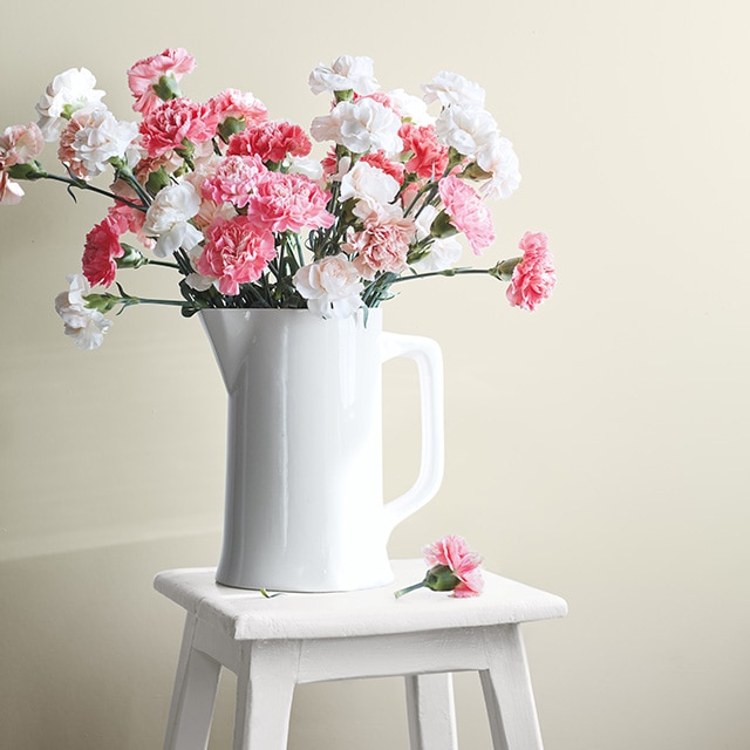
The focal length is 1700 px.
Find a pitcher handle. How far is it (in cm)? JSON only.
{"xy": [430, 422], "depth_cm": 153.4}
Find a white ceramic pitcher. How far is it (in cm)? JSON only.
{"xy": [315, 445], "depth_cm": 141.9}
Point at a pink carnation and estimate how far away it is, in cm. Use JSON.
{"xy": [288, 203], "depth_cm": 132.4}
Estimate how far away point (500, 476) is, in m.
1.742
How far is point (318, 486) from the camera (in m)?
1.418
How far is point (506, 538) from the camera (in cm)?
174.4
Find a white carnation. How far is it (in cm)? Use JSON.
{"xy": [360, 127], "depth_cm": 135.8}
